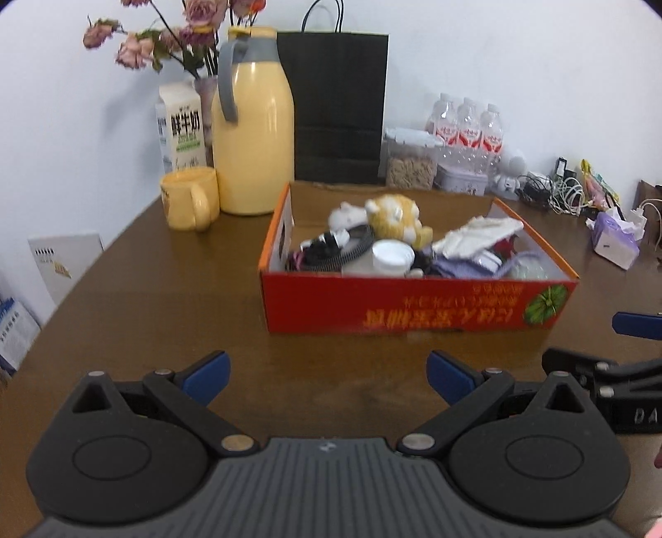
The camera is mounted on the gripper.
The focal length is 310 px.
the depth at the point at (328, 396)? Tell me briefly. Approximately 22.9 cm.
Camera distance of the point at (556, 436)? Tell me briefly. 5.0 cm or so.
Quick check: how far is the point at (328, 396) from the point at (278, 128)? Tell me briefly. ~39.3 cm
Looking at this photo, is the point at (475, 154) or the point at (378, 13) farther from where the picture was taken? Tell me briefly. Looks like the point at (475, 154).
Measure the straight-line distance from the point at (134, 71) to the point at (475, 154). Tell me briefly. Roughly 85.7 cm.
